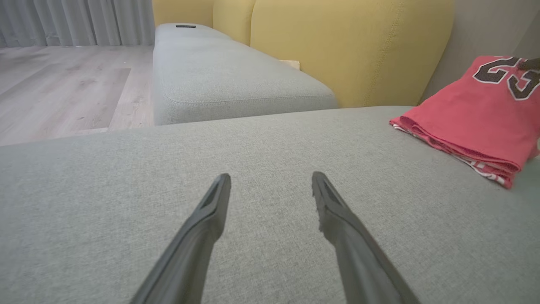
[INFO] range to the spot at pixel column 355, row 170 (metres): 0.236
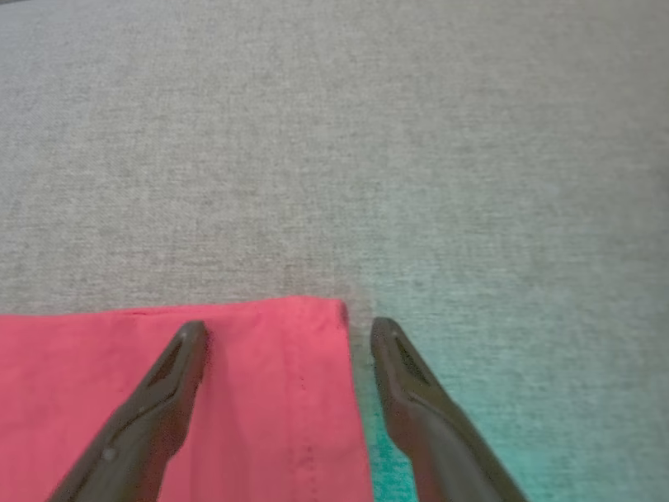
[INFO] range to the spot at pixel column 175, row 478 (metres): 0.087
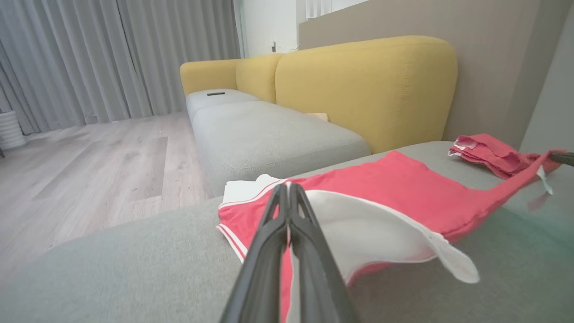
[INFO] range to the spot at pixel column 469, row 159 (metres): 0.467
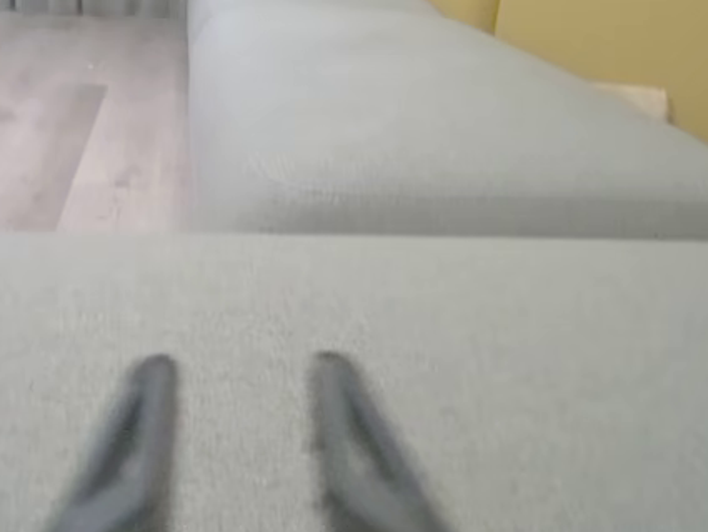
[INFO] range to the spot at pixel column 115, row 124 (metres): 2.047
